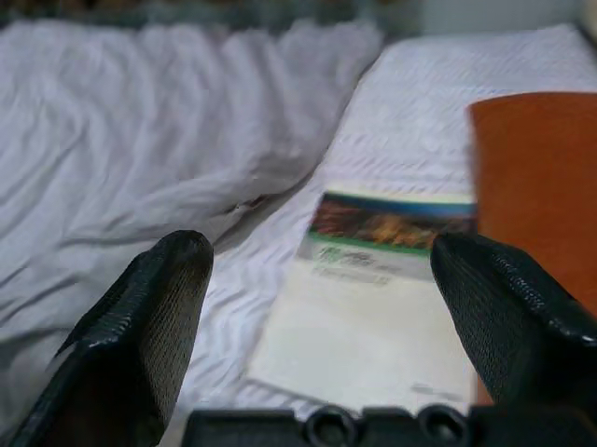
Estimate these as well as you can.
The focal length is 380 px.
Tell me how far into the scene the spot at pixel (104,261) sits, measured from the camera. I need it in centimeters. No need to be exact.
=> Close to 38 cm.
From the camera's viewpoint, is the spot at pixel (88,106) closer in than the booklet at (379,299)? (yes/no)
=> No.
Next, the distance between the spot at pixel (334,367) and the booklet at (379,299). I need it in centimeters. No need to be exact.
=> My estimate is 8 cm.
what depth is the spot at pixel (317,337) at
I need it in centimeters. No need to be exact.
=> 35 cm from the camera.
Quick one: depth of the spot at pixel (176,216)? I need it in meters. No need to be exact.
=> Approximately 0.41 m.
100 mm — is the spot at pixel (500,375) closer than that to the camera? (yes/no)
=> Yes.
